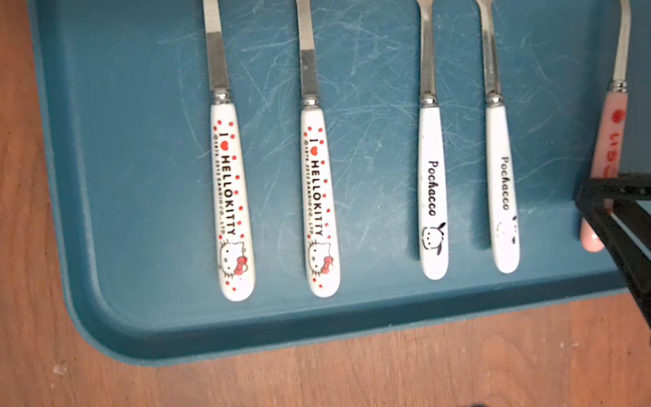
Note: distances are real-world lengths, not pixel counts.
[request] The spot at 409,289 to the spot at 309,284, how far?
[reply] In the real scene, the spot at 409,289 and the spot at 309,284 are separated by 53 mm, point to point.
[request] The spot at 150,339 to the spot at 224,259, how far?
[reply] In the real scene, the spot at 150,339 and the spot at 224,259 are separated by 50 mm, point to point.
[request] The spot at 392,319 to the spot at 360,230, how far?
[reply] In the real scene, the spot at 392,319 and the spot at 360,230 are separated by 46 mm, point to point.
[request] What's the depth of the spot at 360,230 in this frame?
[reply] The distance from the camera to the spot at 360,230 comes out to 241 mm.
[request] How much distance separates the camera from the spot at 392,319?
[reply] From the viewpoint of this photo, the spot at 392,319 is 252 mm away.
